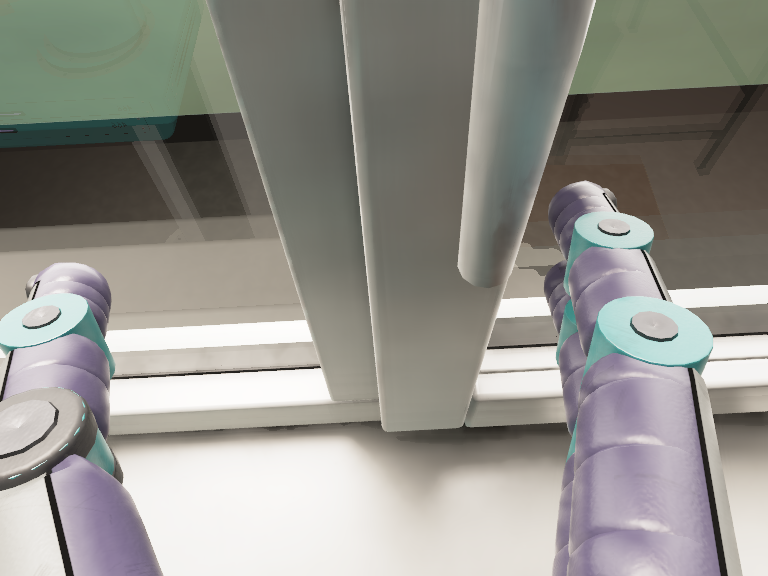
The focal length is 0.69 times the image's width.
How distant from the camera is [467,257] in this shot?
13.6 centimetres

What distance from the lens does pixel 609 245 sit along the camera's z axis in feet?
0.303

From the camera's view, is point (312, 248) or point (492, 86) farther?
point (312, 248)

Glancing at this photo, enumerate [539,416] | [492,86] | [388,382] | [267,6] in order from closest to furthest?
[492,86]
[267,6]
[388,382]
[539,416]

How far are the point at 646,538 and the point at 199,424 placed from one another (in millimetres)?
431

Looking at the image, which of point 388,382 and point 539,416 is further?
point 539,416

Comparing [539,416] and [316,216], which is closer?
[316,216]

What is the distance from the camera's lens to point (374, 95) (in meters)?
0.147

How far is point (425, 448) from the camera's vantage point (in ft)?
1.433

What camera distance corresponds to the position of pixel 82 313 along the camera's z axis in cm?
9.8

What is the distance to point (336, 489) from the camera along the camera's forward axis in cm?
42.2

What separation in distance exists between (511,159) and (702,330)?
0.045 m

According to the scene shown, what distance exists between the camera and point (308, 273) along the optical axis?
0.257 meters

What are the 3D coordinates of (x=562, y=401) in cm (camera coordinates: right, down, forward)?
(12.1, 7.7, 36.3)

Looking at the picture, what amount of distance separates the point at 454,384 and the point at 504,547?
0.514 ft

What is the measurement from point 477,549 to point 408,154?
33.5 centimetres

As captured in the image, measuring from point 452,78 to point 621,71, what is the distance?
2.337m

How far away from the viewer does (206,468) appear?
433 millimetres

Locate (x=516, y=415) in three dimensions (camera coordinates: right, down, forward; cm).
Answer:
(9.5, 9.1, 38.3)

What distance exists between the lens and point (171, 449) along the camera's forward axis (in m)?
0.442

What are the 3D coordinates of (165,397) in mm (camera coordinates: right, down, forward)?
(-169, 84, 413)

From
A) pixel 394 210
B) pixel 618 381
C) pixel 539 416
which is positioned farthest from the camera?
pixel 539 416

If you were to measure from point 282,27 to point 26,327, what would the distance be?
10.5 cm
